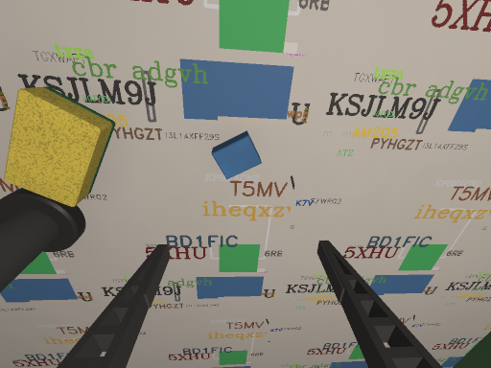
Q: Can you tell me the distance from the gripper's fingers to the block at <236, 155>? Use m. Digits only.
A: 0.134
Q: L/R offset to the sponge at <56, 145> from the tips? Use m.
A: left 0.176
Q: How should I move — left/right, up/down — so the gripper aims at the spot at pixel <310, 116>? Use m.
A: right 0.076, up 0.041
